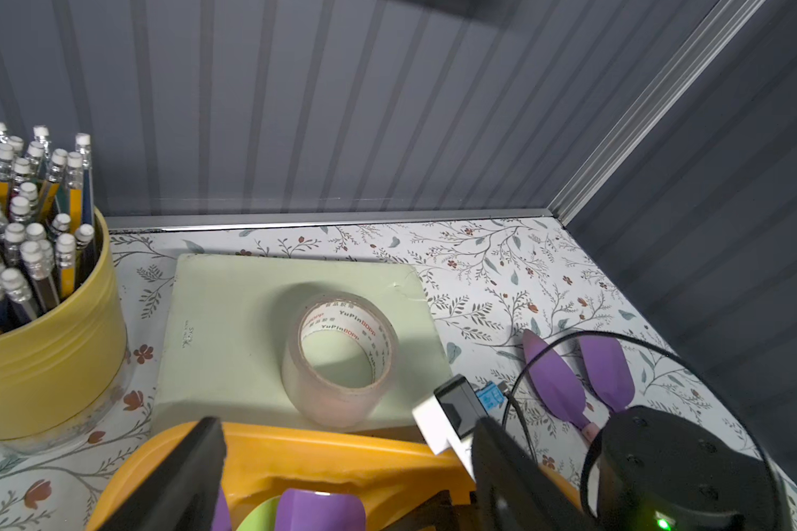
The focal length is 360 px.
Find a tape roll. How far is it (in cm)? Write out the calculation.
Pixel: (337, 406)
Endpoints: (291, 335), (390, 386)
Size in pixels = √((390 − 291)² + (386 − 335)²) = 111 px
Real size ≈ 8.7 cm
Depth = focal length × real size / size in pixels = 360 × 8.7 / 111 = 28.2 cm
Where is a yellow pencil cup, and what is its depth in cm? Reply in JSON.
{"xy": [9, 385], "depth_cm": 19.1}
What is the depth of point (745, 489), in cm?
17.1
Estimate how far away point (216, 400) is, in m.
0.285
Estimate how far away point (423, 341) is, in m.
0.376
